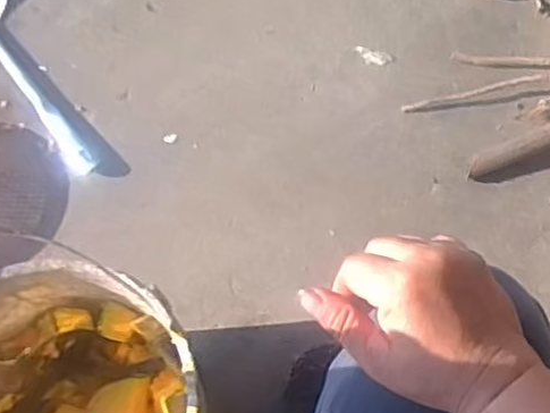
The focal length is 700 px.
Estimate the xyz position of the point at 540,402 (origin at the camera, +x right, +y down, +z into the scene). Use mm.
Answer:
(131, 96, 321)

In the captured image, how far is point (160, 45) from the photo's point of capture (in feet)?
3.29

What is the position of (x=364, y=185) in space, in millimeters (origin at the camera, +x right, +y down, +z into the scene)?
(116, -25, 875)

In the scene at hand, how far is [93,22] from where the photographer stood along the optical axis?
40.90 inches

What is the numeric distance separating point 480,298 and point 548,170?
1.785 feet

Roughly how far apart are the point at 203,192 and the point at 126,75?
0.641ft

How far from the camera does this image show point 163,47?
3.292ft

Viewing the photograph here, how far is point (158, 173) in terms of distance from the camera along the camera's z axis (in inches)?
36.89

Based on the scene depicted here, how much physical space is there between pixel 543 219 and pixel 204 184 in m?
0.43

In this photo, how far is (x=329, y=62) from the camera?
3.114ft

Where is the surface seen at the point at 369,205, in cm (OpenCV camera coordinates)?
(12.0, 0.0, 86.4)

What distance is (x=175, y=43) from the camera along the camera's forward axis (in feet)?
3.29

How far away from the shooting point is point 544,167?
83.3cm

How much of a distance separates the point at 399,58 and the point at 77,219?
0.46m

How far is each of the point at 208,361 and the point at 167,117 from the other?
1.066 feet

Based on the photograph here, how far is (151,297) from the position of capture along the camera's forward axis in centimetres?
66.4

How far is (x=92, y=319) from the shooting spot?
747 millimetres
